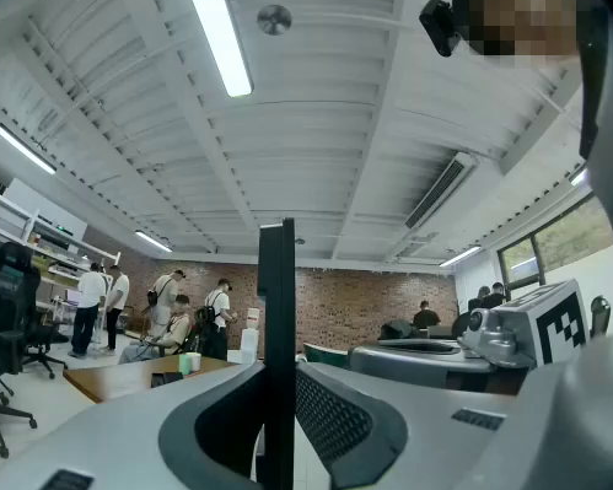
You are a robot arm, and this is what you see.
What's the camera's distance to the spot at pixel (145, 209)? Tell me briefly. From the lens, the spot at pixel (145, 209) is about 254.3 centimeters away.
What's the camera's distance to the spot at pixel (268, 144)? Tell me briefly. From the lens, the spot at pixel (268, 144) is about 190.7 centimeters away.
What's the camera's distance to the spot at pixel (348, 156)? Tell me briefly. From the lens, the spot at pixel (348, 156) is about 211.6 centimeters away.
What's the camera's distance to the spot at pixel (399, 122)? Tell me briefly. From the lens, the spot at pixel (399, 122) is about 165.5 centimeters away.
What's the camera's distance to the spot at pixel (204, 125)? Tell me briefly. From the lens, the spot at pixel (204, 125) is about 149.9 centimeters away.
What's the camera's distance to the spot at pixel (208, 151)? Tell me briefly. From the lens, the spot at pixel (208, 151) is about 169.4 centimeters away.
